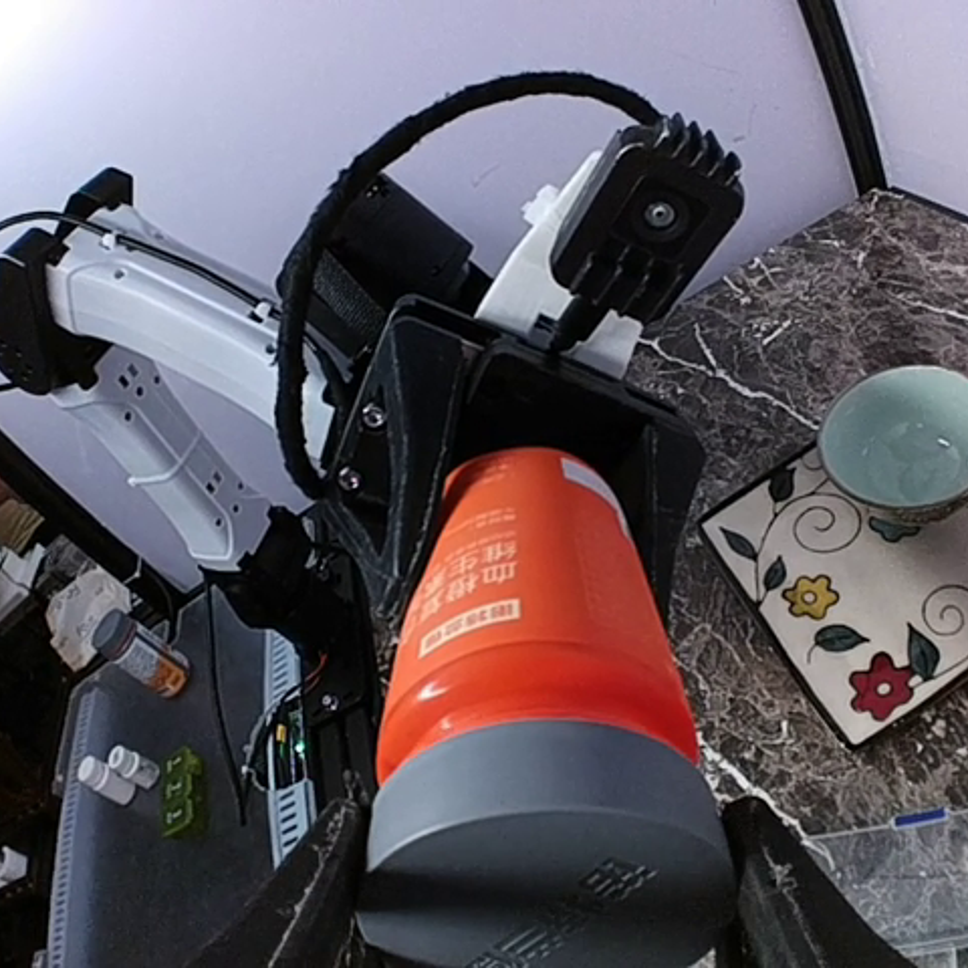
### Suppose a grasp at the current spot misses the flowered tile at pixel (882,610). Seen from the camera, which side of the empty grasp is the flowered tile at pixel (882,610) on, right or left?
right

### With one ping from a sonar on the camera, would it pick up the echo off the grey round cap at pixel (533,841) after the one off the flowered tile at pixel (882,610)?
no

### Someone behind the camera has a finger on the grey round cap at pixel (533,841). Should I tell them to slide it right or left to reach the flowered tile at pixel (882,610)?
right

